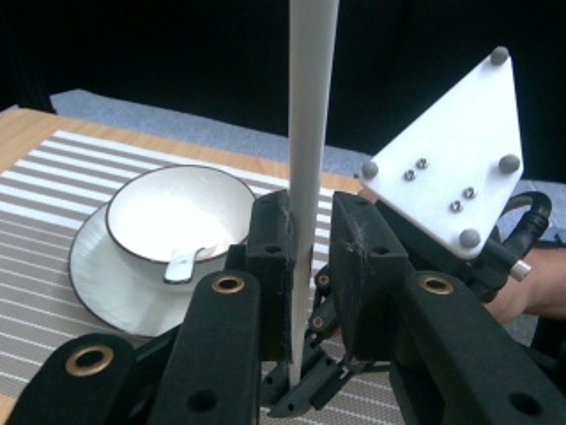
Input: More than 300 centimetres between the camera and the spot at 269,131? Reply YES or NO.
Output: NO
Input: Check: the spoon @ 184,262 nearer than 50 centimetres to camera? Reply YES or NO.
Output: YES
Input: please estimate depth for the thin white stick @ 312,107
Use centimeters. Round it.
Output: 7 centimetres
Input: Determine the distance from the thin white stick @ 312,107 to the spoon @ 184,262. Use centimeters. Round it.
Output: 19 centimetres
Input: Depth of the spot at 27,378 from the viewer in centimeters? Round it.
Output: 26 centimetres
Input: Quick one: depth of the spot at 18,179 in centimeters? Round it.
Output: 41 centimetres
Input: What is the depth value of the white cup @ 177,213 in centimeters? Round it.
Output: 34 centimetres
Input: Using depth, how far is the white cup @ 177,213 from the spot at 435,68 in centimeters? Round it.
Output: 106 centimetres
